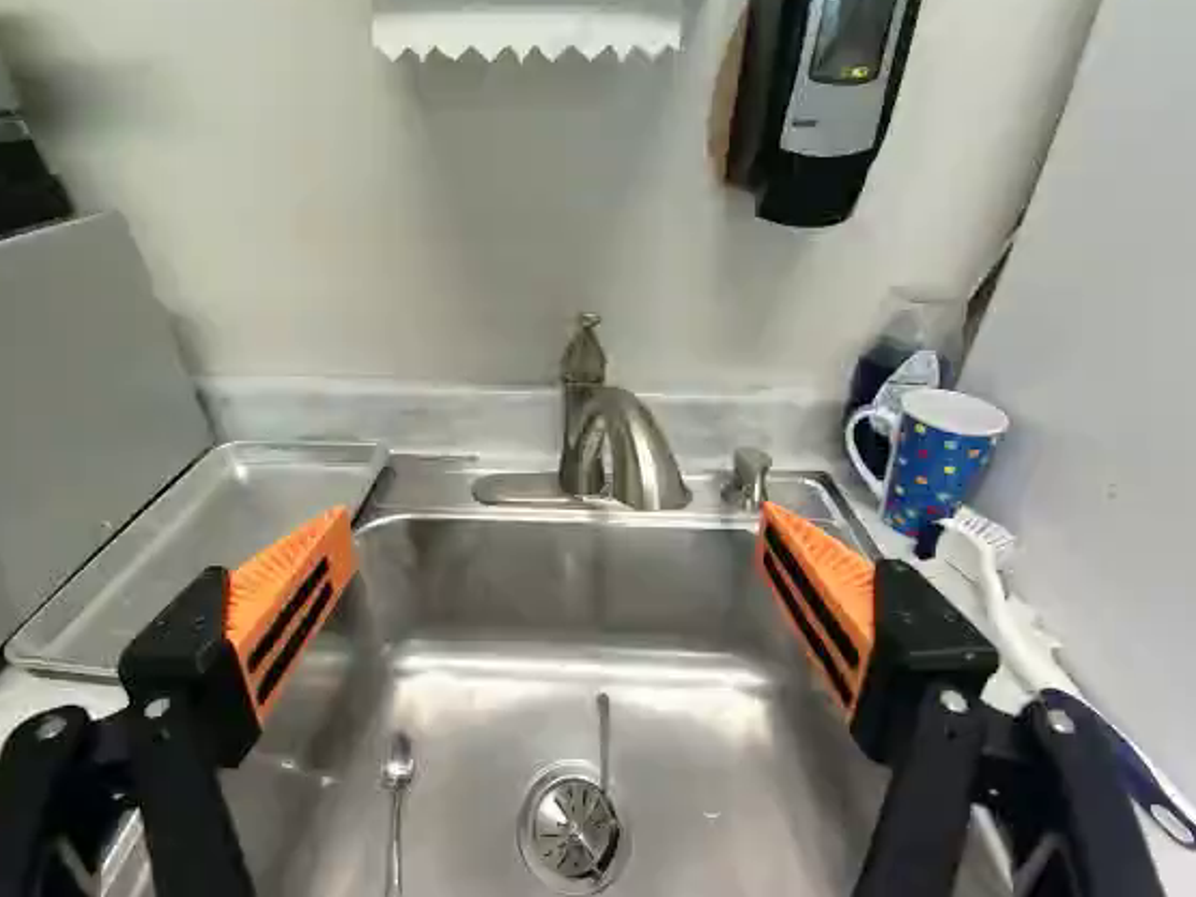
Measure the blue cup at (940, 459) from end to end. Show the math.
True span: about 11.8 cm
Edges: (905, 395), (963, 501)
Apparent span = sqrt((963 - 905)^2 + (501 - 395)^2) = 121 px
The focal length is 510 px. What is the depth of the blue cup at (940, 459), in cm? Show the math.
Distance = focal length * true span / apparent span = 510 * 11.8 / 121 = 49.7 cm
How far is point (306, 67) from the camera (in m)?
0.507
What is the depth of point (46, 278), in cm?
44.5
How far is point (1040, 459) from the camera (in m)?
0.456
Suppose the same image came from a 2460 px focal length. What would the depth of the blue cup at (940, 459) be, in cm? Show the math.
Distance = focal length * true span / apparent span = 2460 * 11.8 / 121 = 239.9 cm
